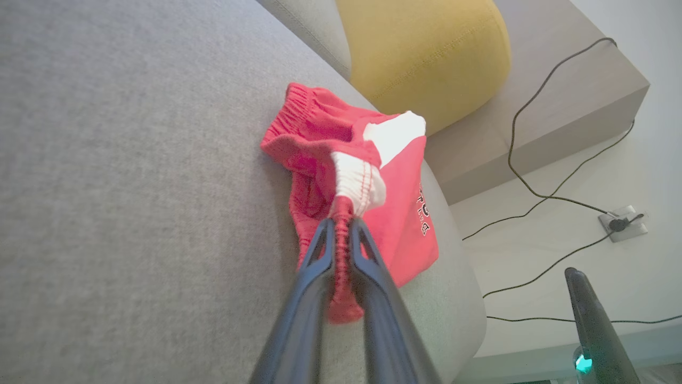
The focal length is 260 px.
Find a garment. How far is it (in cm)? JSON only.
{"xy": [356, 161], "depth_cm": 10.9}
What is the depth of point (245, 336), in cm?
12.9
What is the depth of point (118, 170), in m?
0.108
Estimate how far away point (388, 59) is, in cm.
64.8
